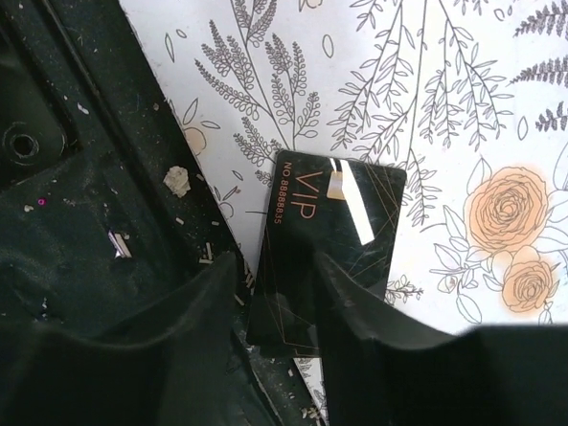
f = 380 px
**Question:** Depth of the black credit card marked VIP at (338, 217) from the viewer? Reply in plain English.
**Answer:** The black credit card marked VIP at (338, 217) sits 6.1 in from the camera.

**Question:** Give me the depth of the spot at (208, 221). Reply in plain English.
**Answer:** The camera depth at the spot at (208, 221) is 6.5 in.

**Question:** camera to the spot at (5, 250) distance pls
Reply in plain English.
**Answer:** Relative to the camera, the spot at (5, 250) sits at a depth of 5.6 in.

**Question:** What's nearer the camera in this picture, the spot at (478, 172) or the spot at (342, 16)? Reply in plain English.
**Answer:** From the camera's viewpoint, the closer of the spot at (478, 172) and the spot at (342, 16) is the spot at (342, 16).

